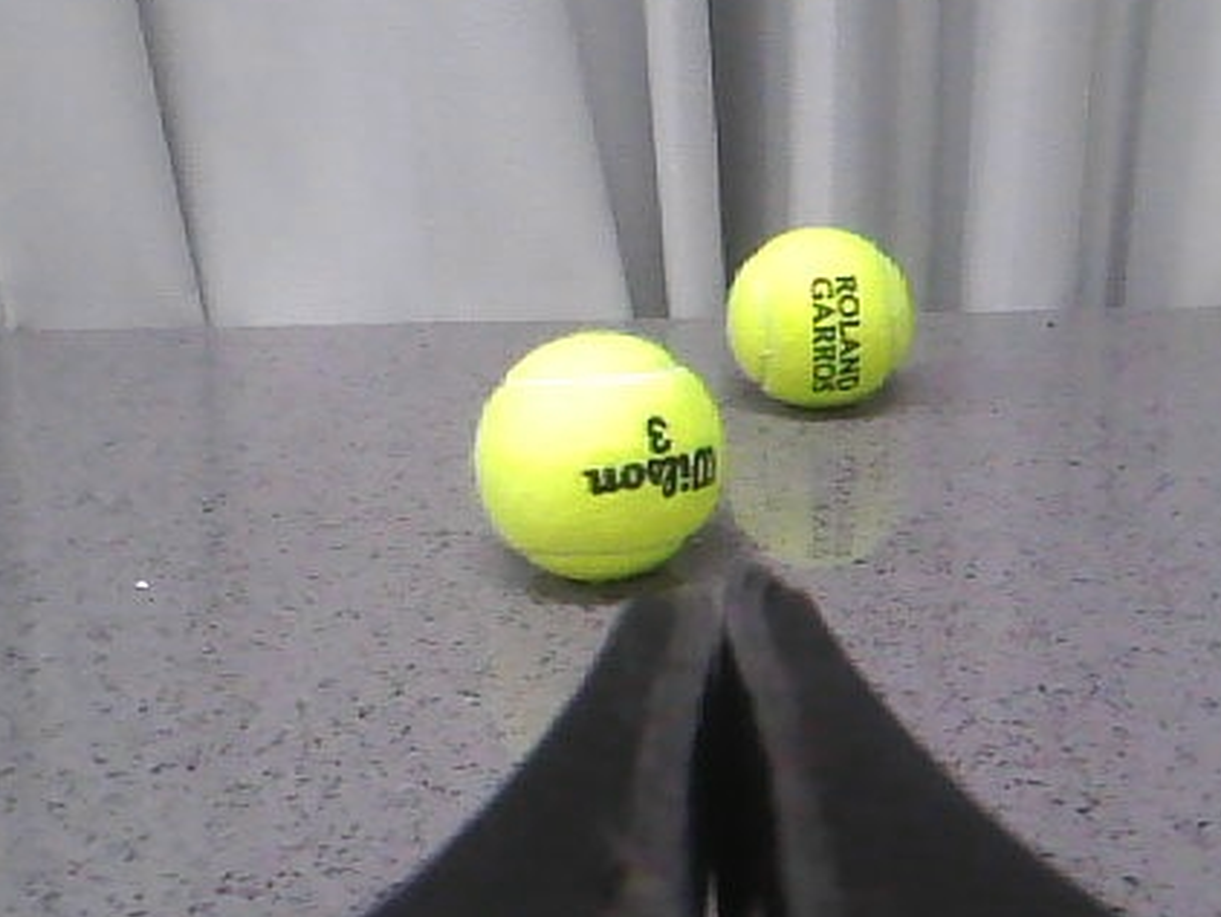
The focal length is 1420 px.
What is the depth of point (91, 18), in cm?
61.4
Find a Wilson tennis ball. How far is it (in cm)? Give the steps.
Position in the image: (600, 435)
Endpoints: (598, 334), (598, 579)
Size in the image = 579 - 334 = 245 px
True size ~ 6.5 cm
Depth = focal length * true size / size in the image = 1420 * 6.5 / 245 = 37.7 cm
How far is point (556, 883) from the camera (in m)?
0.07
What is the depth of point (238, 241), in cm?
65.7
